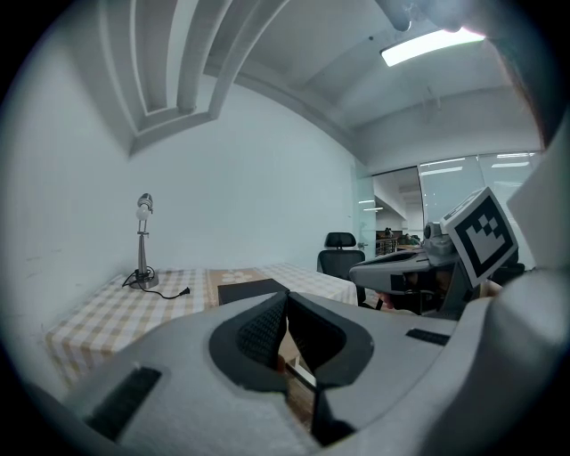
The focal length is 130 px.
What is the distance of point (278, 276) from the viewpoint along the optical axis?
78.9 centimetres

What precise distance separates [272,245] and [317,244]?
1.802ft

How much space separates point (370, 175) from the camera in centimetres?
229.3

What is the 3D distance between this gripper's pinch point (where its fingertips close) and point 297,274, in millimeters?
761

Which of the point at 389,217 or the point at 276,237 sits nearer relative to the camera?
the point at 276,237

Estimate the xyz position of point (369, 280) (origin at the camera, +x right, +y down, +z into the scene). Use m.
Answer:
(0.102, 0.062, 0.140)

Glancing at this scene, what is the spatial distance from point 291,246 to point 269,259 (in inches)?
9.66

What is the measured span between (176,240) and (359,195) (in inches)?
93.70

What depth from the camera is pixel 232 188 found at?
2.925 feet

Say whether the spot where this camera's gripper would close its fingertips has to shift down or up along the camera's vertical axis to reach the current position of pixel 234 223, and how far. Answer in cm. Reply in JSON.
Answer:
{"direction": "up", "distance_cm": 9.4}

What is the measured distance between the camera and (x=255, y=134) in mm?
982

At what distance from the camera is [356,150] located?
2.240m

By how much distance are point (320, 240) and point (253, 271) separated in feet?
2.697

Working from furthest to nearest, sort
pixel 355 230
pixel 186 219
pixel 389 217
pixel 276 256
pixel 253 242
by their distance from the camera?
pixel 389 217 → pixel 355 230 → pixel 276 256 → pixel 253 242 → pixel 186 219

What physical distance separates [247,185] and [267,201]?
0.203 metres

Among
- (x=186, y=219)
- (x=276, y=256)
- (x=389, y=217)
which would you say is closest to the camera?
(x=186, y=219)

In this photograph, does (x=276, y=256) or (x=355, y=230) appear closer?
(x=276, y=256)

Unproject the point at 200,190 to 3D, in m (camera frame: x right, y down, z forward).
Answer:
(-0.543, -0.252, 0.769)

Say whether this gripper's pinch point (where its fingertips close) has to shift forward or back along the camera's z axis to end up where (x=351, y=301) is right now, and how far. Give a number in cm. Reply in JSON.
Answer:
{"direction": "forward", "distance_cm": 53.6}

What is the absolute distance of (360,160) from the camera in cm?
218.3

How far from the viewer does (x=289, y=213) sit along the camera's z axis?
1.180m

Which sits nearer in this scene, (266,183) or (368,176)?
(266,183)

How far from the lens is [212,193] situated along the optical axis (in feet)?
2.665

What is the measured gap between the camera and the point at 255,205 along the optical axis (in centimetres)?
99.1

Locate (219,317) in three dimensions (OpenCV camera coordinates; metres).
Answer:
(-0.037, 0.051, 0.064)

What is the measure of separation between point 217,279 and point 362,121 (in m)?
3.309

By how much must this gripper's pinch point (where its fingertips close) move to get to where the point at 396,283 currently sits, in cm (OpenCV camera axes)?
(11.1, 0.5, 0.2)
